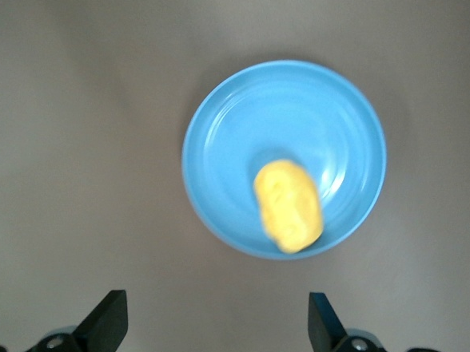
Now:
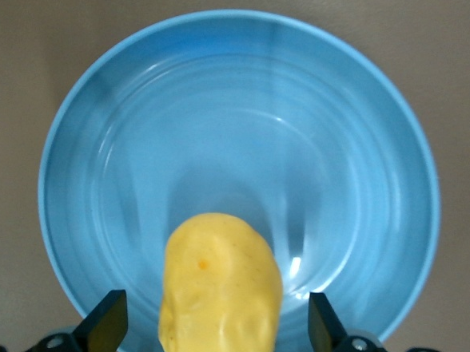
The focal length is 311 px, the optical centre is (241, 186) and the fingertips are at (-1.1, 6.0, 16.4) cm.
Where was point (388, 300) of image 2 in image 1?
[373, 183]
